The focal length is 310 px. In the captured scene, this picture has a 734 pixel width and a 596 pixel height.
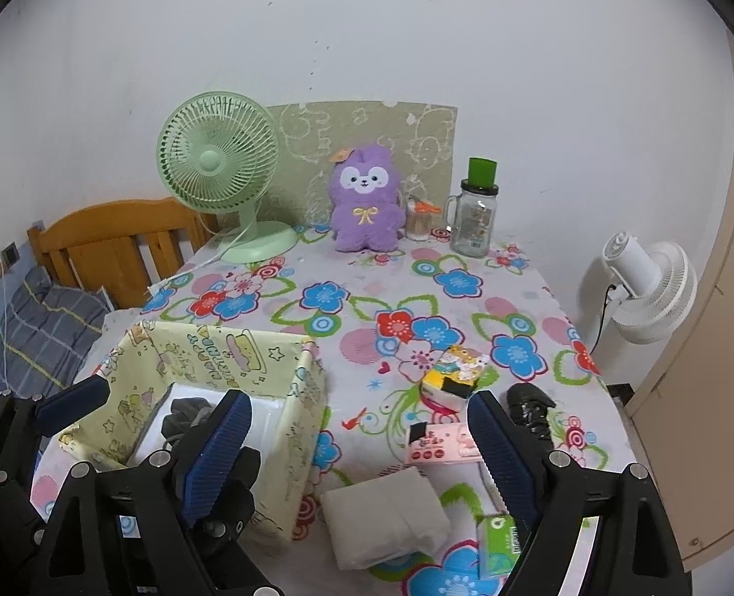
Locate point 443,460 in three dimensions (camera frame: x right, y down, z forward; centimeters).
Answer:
(6.8, 14.2, 24.1)

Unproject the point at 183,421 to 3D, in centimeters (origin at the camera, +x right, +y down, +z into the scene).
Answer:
(-16.7, 11.1, 23.2)

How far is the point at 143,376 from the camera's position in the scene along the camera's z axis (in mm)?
257

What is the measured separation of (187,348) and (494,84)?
714 millimetres

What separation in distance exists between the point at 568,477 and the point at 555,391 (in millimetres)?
313

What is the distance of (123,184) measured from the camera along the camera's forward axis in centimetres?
63.4

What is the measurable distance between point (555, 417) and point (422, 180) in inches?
21.22

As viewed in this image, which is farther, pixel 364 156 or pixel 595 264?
pixel 595 264

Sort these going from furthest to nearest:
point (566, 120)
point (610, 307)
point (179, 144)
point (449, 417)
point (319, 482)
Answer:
point (610, 307), point (566, 120), point (179, 144), point (449, 417), point (319, 482)

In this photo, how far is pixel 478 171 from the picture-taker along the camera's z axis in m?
0.499

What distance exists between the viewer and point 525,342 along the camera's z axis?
38.3 cm

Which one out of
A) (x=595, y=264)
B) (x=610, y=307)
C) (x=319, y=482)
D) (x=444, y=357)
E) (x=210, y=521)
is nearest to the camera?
(x=210, y=521)

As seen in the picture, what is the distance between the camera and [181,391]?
29.8 cm

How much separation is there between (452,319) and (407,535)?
30.0 cm

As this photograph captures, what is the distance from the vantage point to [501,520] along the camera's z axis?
184 mm

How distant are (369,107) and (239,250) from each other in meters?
0.395

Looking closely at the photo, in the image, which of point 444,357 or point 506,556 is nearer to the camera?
point 506,556

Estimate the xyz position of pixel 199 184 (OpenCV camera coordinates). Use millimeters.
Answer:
(-270, -188, 428)

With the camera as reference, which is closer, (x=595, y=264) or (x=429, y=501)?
(x=429, y=501)

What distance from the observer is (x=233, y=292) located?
18.87 inches

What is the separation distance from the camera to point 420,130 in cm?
58.0

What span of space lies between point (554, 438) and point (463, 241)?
39.6cm

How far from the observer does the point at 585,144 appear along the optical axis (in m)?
0.540
